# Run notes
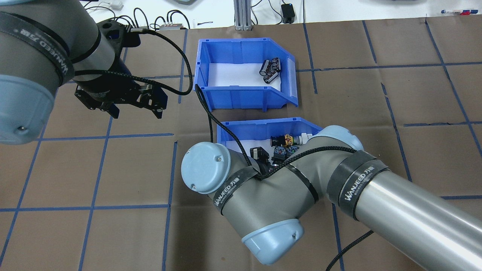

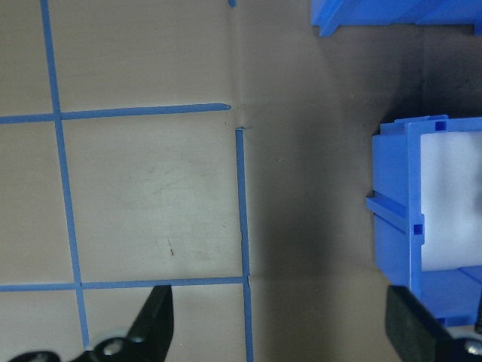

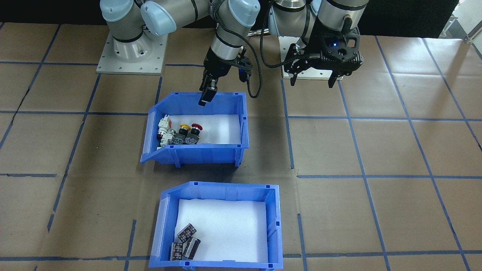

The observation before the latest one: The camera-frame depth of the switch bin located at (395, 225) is 14.9 in.
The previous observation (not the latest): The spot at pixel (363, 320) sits 19.3 in from the camera.
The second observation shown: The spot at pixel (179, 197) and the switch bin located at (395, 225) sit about 10.7 in from each other.
